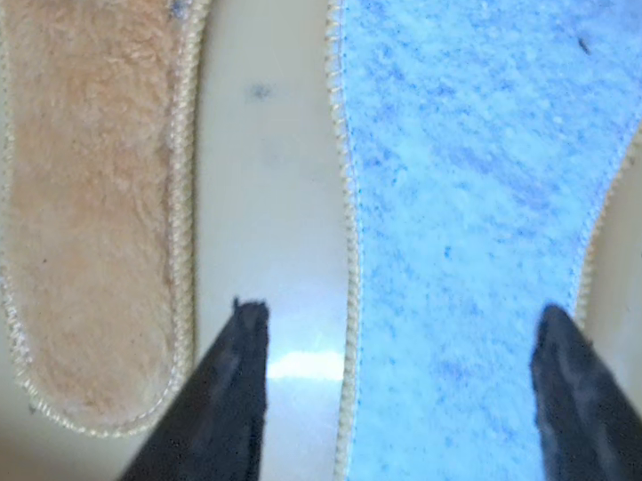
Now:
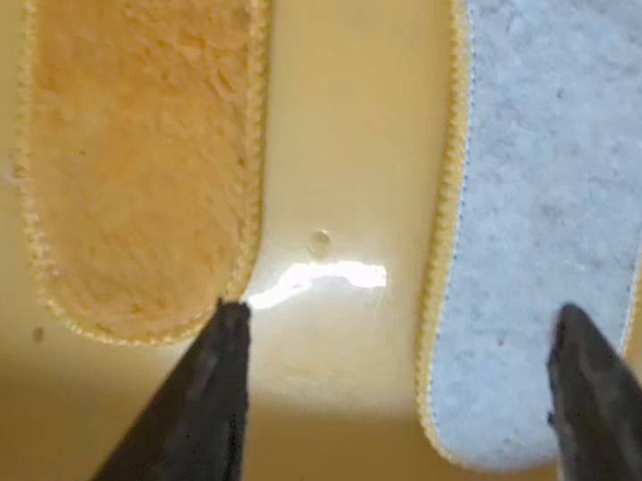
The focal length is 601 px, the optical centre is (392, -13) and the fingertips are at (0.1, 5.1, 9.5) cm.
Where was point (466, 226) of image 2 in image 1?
[366, 373]
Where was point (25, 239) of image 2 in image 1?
[8, 328]
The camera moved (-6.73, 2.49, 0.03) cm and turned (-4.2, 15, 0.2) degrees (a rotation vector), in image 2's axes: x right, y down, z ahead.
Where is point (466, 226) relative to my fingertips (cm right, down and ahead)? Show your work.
In image 1: (366, 373)
Lens distortion: small
Corrected for the turn = (366, 373) rotated by (4.2, -15, -0.2) degrees = (209, 329)
Disparity in x = 209 - 466 = -257 px
Pixels from centre = 209 - 392 = -183 px
Depth = (focal length * move right - pixels from centre * move ahead) / disparity = (601 * (-6.73) - (-183) * 0.03) / (-257) = (-4044.73 - (-5.49)) / (-257) = -4039.24 / (-257) = 15.7 cm
Right of the camera: about 1.9 cm
Down from the camera: about 5.8 cm
From the fingertips = (right, down, depth) - fingertips = (1.9, 5.8, 15.7) - (0.1, 5.1, 9.5) = (1.8, 0.7, 6.2) cm
Between the fingers? no
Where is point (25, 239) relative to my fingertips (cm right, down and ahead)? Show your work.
In image 1: (8, 328)
Lens distortion: small
Corrected for the turn = (8, 328) rotated by (4.2, -15, -0.2) degrees = (-238, 347)
Disparity in x = -238 - 25 = -263 px
Pixels from centre = -238 - 392 = -630 px
Depth = (focal length * move right - pixels from centre * move ahead) / disparity = (601 * (-6.73) - (-630) * 0.03) / (-263) = (-4044.73 - (-18.9)) / (-263) = -4025.83 / (-263) = 15.3 cm
Right of the camera: about -9.4 cm
Down from the camera: about 6.0 cm
From the fingertips = (right, down, depth) - fingertips = (-9.4, 6.0, 15.3) - (0.1, 5.1, 9.5) = (-9.5, 0.9, 5.8) cm
Between the fingers? no
